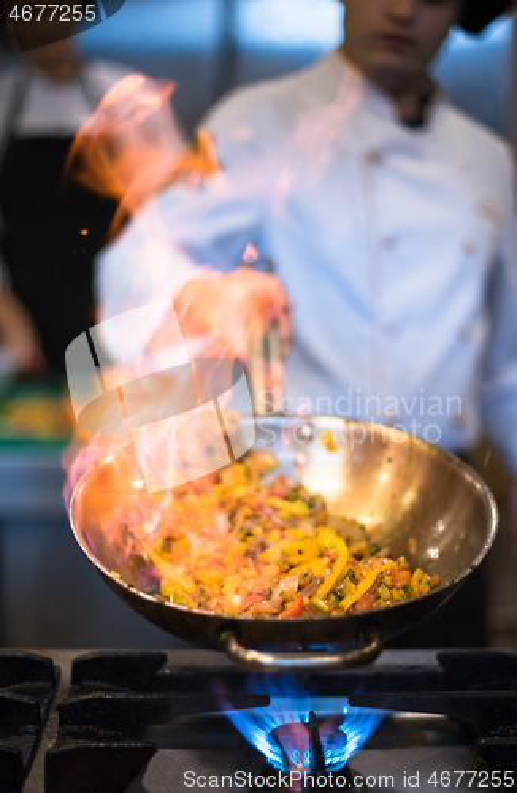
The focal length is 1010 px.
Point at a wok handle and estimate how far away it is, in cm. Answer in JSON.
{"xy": [300, 657], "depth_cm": 68.6}
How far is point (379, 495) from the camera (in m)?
0.973
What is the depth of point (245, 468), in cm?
100.5
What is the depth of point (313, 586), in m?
0.837
